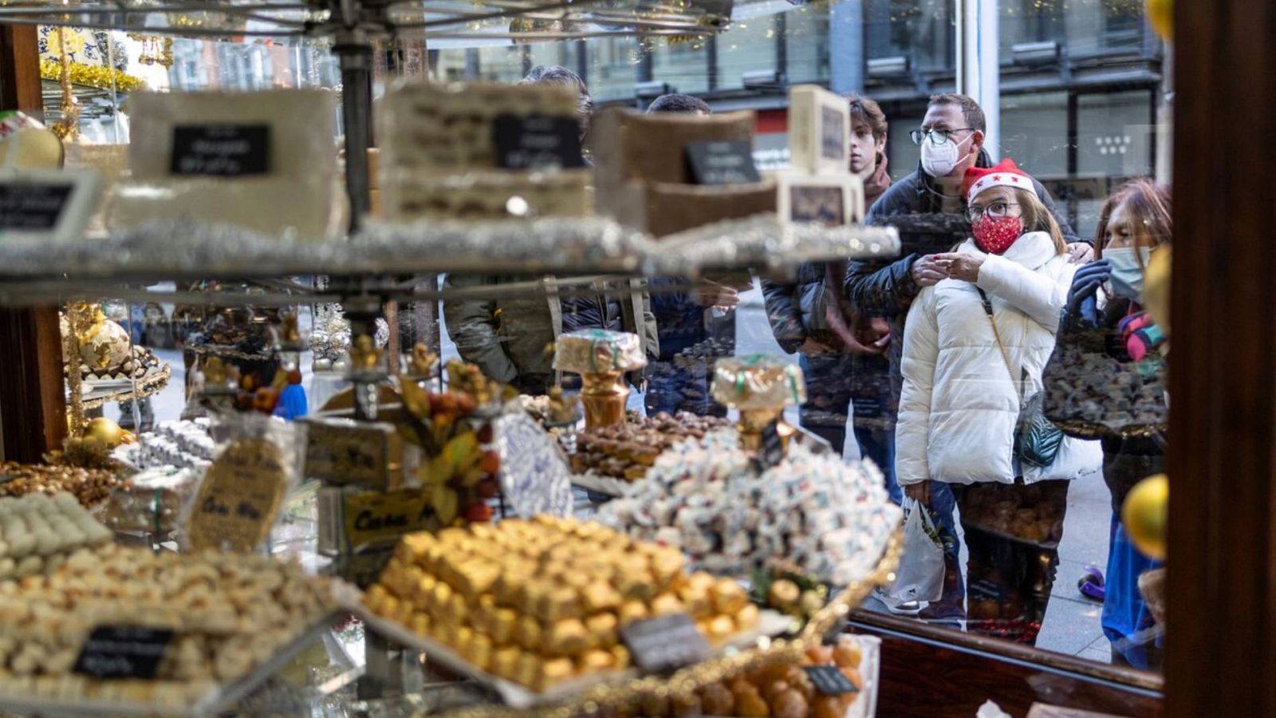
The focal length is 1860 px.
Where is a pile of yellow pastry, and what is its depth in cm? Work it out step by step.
Position in the image: (545, 597)
Edge pixels: (369, 589), (756, 609)
Span in the image = sqrt((756 - 369)**2 + (609 - 589)**2) = 388 px
Real span ~ 34.2 cm
Distance = focal length * real span / span in the image = 1860 * 34.2 / 388 = 163.9 cm
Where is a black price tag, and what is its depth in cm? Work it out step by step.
Position in the image: (221, 150)
Edge pixels: (172, 151), (269, 150)
Span in the image = sqrt((269 - 172)**2 + (151 - 150)**2) = 97 px
Real span ~ 8.2 cm
Distance = focal length * real span / span in the image = 1860 * 8.2 / 97 = 157.2 cm
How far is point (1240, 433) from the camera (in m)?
1.509
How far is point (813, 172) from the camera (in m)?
1.714
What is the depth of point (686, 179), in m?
1.646
